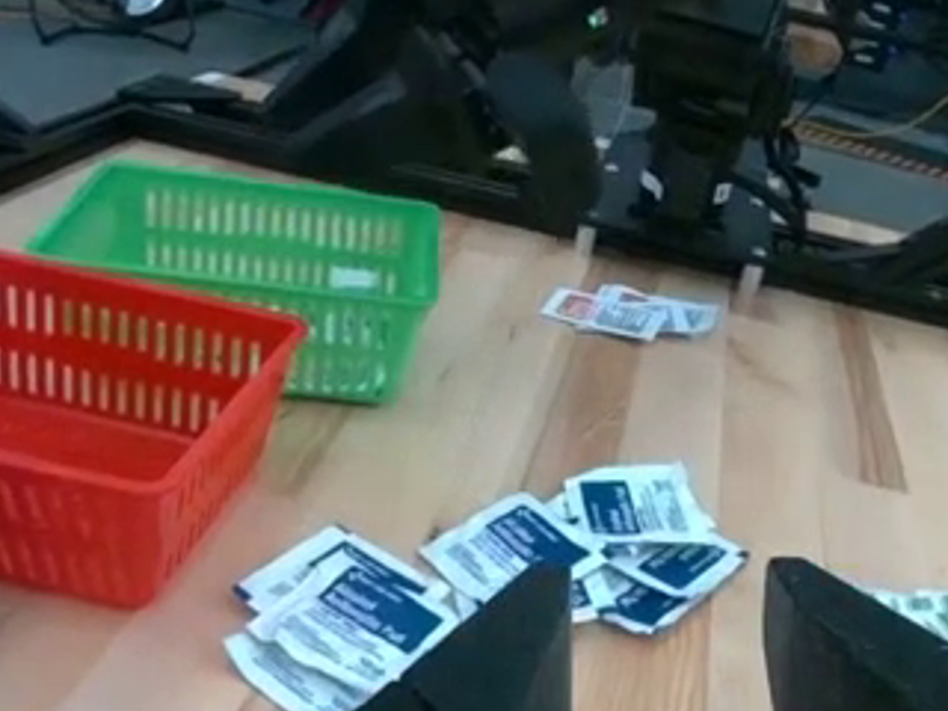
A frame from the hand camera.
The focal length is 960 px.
Distance from the jaw tips to the green basket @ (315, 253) along the approach axis? Answer in a sentence.

For the fingertips to be even with the green basket, the arm must advance 37.5cm.

Could you estimate how far the white packet @ (511, 537) is from the fingertips of the gripper? Answer in a sentence.

Measured at the fingertips, my distance to the white packet @ (511, 537) is 23.9cm.

If you want to line up with the green basket, is it a left or a right move? Answer in a sentence.

In the photo, the green basket is found to the left of the gripper.

